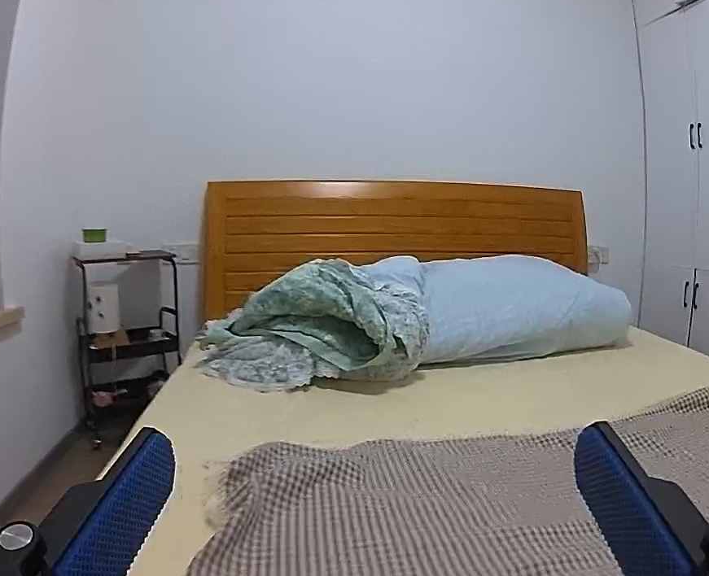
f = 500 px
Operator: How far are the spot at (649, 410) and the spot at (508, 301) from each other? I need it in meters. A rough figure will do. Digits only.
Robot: 0.6
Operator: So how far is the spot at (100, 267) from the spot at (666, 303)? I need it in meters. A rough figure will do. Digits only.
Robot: 2.6
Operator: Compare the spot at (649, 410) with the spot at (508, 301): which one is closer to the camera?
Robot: spot at (649, 410)
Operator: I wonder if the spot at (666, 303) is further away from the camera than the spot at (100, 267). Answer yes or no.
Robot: Yes.
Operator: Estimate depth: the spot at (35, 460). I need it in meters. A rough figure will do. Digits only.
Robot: 1.4
